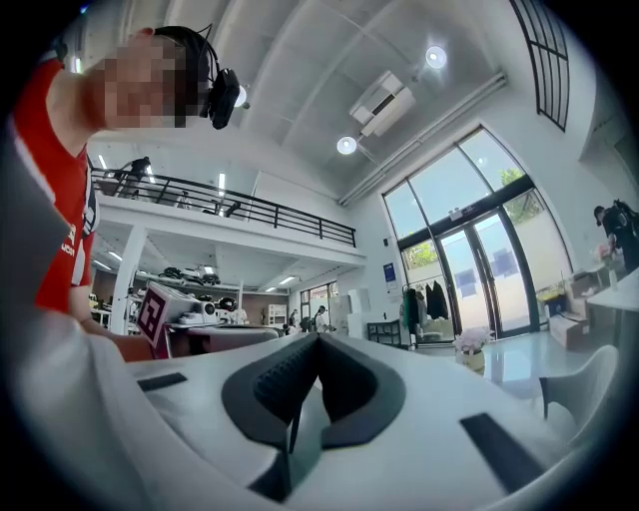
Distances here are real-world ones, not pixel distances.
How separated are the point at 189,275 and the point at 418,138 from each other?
501.3 cm

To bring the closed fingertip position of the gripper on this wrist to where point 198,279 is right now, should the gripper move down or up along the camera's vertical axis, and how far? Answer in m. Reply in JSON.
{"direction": "down", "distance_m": 0.329}

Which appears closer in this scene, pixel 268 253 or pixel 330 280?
pixel 268 253

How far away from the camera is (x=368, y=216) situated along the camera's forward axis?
383.9 centimetres

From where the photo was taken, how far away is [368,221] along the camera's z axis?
383.0 centimetres

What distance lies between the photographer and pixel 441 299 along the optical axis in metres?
2.118

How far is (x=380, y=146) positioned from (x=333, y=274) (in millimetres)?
4008

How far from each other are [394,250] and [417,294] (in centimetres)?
108.8

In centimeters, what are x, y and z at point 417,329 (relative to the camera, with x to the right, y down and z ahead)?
(189.9, 146.3, 237.2)

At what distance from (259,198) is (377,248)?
2976 millimetres

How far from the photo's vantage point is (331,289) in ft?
16.277

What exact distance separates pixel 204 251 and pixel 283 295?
12.758ft

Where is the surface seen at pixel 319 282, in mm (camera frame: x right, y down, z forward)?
(64, 1073, 5340)

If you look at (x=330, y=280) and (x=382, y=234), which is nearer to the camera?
(x=382, y=234)

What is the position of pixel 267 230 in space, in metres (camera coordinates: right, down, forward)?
(-0.918, -0.418, 2.598)

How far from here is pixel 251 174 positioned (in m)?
3.913

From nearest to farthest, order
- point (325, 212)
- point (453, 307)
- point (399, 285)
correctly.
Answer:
point (453, 307)
point (399, 285)
point (325, 212)

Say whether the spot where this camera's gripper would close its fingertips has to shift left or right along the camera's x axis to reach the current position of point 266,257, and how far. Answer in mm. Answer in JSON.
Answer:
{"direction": "left", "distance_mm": 1202}

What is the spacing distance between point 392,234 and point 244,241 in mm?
3132

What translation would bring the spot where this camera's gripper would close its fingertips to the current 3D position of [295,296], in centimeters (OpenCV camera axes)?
(-95.6, 176.5, 595.1)

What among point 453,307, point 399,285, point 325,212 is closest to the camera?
point 453,307

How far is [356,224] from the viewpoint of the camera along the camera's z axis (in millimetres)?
4192

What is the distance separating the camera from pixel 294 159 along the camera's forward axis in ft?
12.825

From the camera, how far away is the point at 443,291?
7.400 ft

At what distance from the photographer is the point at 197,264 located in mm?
3396

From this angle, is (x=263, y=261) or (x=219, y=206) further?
(x=263, y=261)

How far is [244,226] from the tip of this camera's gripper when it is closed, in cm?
263.1
